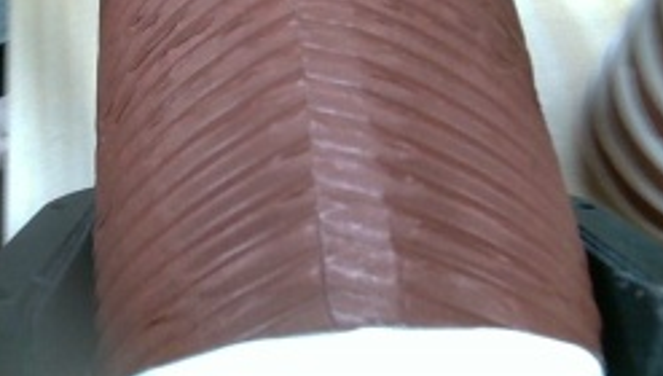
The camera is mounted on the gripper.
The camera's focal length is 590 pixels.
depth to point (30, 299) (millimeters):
61
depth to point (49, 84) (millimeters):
204
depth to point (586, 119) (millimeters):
182
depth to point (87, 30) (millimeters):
213
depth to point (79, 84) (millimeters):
203
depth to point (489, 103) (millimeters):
67
